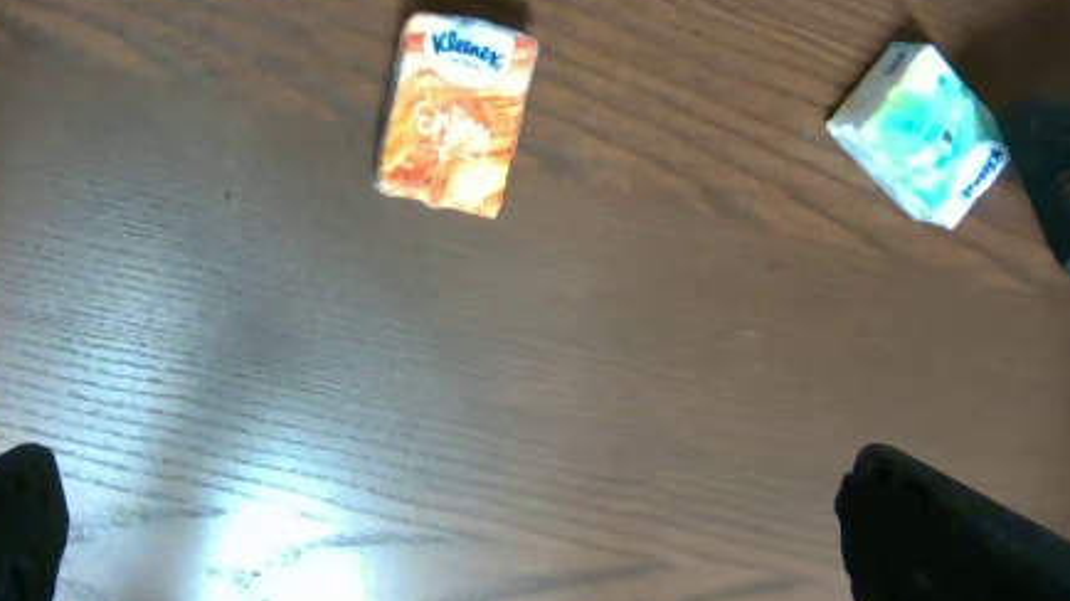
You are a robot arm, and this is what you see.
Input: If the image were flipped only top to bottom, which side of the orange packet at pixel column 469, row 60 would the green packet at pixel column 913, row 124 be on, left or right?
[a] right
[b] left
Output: [a]
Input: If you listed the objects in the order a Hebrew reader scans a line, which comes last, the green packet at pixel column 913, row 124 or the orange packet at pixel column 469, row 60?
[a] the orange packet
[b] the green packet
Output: [a]
